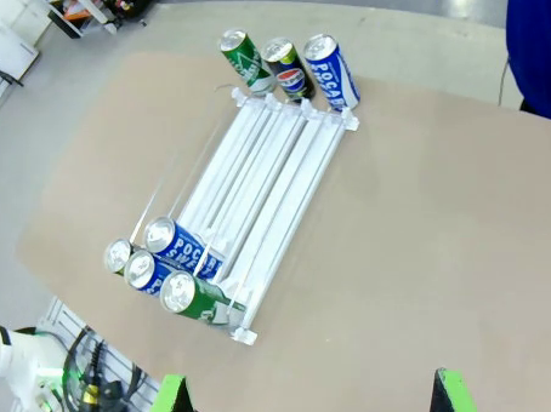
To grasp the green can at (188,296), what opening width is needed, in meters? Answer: 0.045 m
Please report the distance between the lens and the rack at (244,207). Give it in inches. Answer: 27.0 in
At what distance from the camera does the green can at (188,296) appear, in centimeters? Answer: 50.3 cm
